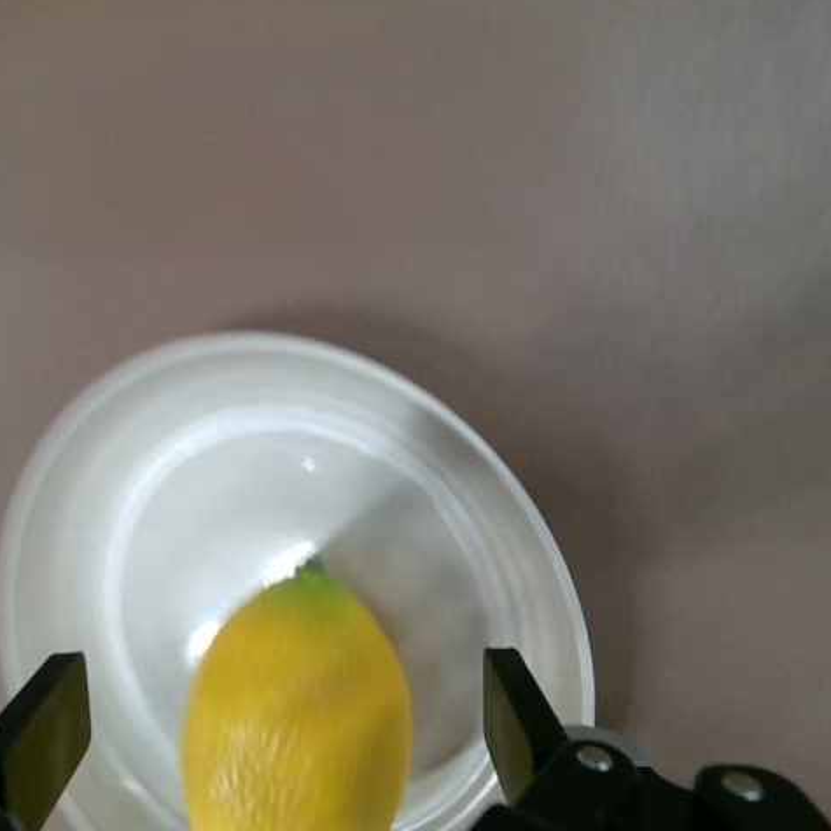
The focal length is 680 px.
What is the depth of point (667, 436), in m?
0.181
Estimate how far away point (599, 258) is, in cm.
18.3
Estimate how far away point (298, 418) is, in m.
0.200
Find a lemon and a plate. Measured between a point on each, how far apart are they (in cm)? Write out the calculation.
Lemon: at (296, 735), depth ≈ 16.3 cm
Plate: at (230, 455), depth ≈ 21.1 cm
Difference in the image plane ≈ 6.9 cm
Depth difference = 21.1 − 16.3 = 4.8 cm
Distance = √(difference in the image plane² + depth difference²) = √(6.9² + 4.8²) = 8.4 cm
